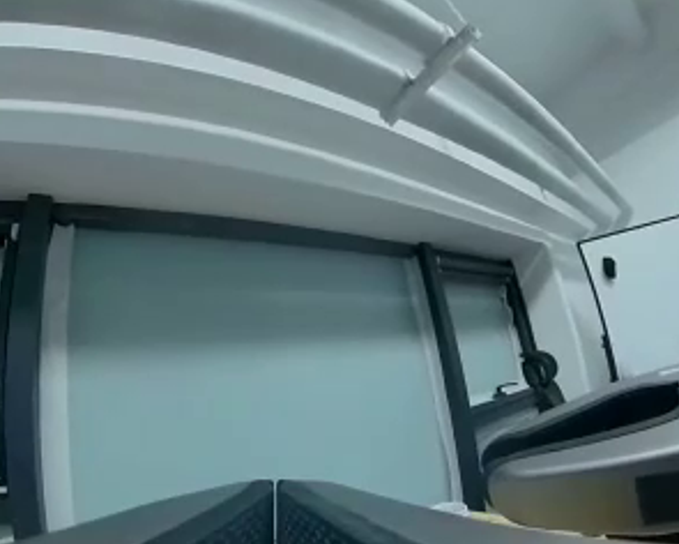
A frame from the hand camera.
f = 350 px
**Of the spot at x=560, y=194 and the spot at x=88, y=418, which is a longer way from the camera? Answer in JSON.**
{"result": "spot at x=560, y=194"}

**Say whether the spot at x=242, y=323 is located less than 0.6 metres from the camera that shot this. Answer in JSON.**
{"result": false}

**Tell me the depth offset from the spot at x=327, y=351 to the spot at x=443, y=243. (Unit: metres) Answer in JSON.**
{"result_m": 0.50}

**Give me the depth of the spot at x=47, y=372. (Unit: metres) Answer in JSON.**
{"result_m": 0.73}

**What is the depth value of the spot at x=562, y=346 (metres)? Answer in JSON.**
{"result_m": 1.88}

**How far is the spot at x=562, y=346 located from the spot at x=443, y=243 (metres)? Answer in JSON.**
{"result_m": 0.97}

